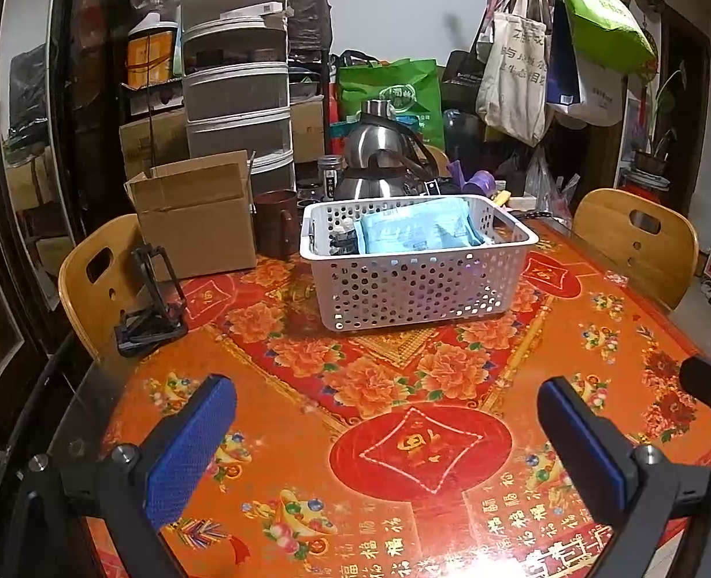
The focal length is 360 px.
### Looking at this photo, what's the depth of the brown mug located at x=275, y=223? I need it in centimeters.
64.2 cm

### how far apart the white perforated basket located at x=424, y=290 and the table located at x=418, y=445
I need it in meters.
0.189 m

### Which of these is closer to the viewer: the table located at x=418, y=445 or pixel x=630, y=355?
the table located at x=418, y=445

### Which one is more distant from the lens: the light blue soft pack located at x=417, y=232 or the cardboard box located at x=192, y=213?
the cardboard box

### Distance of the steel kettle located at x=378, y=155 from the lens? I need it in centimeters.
59.3 cm

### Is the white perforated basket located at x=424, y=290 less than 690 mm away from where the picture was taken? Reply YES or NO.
YES

